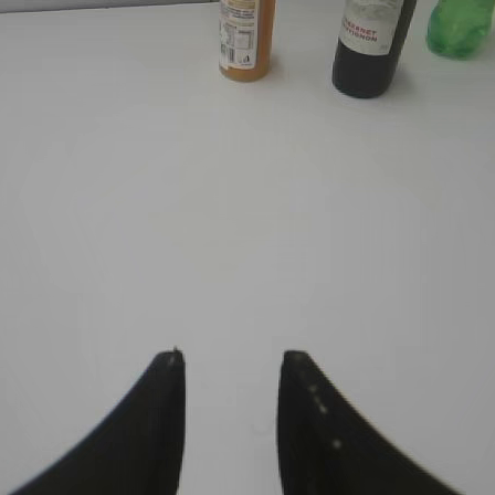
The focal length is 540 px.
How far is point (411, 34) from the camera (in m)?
0.563
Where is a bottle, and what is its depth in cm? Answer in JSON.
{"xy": [375, 24], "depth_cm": 42.5}
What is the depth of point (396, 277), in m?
0.360
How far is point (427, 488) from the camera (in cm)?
6.9
